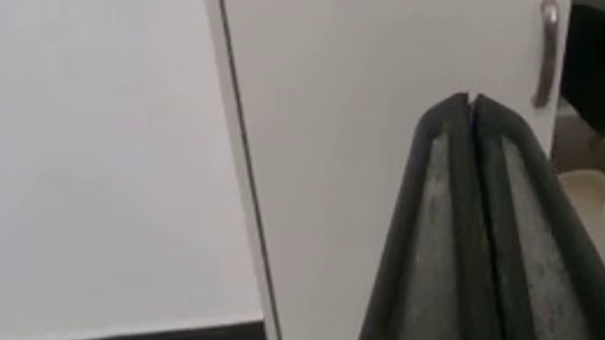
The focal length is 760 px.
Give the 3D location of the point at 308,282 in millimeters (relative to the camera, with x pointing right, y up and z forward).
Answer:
(7, -100, 694)

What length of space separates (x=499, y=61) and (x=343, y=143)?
134 millimetres

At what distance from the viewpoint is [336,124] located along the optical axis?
581 millimetres

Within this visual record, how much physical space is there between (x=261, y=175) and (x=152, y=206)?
44.6 centimetres

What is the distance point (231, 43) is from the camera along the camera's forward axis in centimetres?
52.7

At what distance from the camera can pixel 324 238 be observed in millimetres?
659

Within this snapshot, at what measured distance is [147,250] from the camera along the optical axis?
107.0cm

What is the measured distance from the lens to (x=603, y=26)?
750 millimetres

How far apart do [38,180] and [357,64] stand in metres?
0.57

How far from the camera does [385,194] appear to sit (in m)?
0.63

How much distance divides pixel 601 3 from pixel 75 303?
2.660 ft

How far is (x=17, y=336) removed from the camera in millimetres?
1160

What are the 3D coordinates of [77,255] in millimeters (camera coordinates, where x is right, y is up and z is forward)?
(-292, -112, 1068)

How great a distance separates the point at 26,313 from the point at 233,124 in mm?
695

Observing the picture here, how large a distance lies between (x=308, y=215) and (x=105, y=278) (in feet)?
1.78

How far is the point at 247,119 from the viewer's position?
570 millimetres

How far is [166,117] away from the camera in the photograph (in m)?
0.93

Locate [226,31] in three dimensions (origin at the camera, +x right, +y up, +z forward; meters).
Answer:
(-0.049, 0.093, 0.522)
